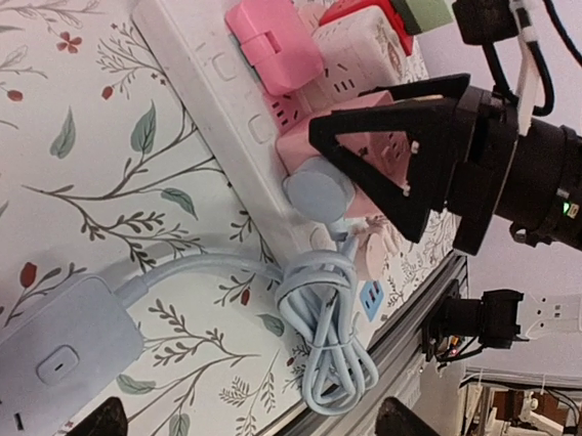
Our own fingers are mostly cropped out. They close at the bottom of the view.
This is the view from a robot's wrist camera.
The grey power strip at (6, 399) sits 0.09 m from the gripper's fingertips.
